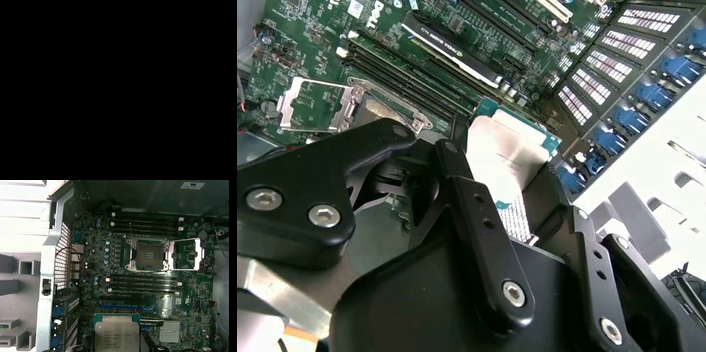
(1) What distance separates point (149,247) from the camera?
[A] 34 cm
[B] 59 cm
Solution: [A]
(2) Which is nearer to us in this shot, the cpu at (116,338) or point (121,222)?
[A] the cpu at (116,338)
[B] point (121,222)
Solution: [A]
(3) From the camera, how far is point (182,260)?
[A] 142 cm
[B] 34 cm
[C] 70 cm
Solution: [B]
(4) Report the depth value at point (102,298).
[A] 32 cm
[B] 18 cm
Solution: [A]
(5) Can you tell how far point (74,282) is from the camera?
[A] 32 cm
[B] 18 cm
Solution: [A]
